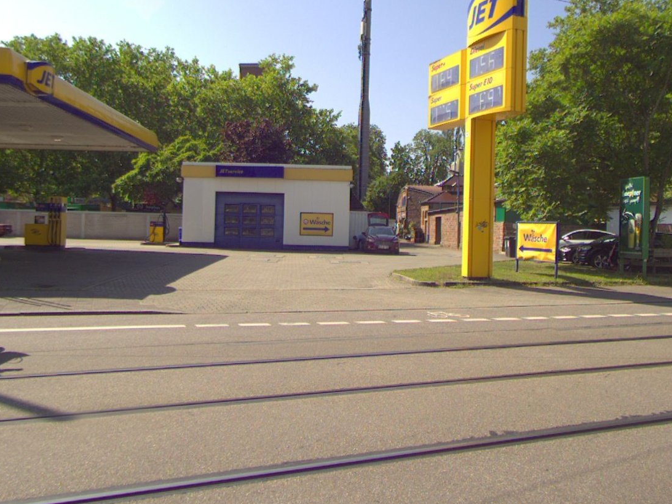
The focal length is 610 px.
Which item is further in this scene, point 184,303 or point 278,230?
point 278,230

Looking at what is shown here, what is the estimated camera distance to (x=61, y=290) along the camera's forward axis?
481 inches

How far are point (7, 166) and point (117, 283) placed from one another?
46201mm

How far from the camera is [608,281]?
1878 centimetres

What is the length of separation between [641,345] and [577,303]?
17.2 feet

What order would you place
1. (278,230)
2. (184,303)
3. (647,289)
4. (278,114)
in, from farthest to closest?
(278,114) > (278,230) > (647,289) > (184,303)

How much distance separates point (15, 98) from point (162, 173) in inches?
983

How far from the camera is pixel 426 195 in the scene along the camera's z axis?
58.7 meters

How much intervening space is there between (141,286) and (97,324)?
4.94 metres

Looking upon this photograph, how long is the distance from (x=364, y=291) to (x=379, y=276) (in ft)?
11.7

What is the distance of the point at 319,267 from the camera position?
2020 centimetres

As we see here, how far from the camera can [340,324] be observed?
9.41 metres

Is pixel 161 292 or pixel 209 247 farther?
pixel 209 247

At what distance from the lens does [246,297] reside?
1257 cm

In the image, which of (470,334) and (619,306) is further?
(619,306)

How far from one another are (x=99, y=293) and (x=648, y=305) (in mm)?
11644

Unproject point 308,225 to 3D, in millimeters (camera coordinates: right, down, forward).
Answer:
(-1511, -1369, 33108)

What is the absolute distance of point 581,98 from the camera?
22.6 meters

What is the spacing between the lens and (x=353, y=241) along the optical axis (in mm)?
36807

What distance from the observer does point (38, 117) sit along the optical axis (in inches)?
852

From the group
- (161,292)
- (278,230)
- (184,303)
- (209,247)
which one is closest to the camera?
(184,303)

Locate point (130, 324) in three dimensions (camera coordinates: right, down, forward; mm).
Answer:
(-3032, 1031, 8792)

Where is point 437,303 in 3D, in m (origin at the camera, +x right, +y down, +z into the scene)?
(2.11, 1.04, 12.94)
